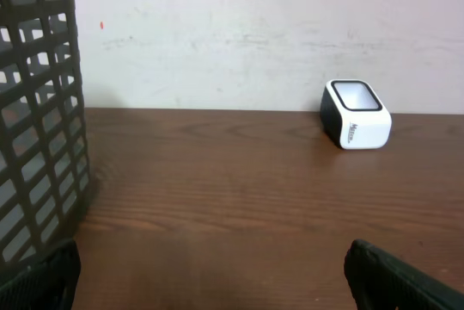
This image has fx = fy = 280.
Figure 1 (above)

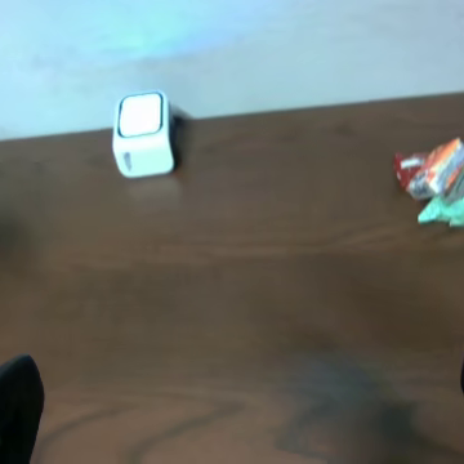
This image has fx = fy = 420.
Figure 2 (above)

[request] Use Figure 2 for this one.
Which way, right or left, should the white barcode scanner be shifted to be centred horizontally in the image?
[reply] right
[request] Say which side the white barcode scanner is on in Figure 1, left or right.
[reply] right
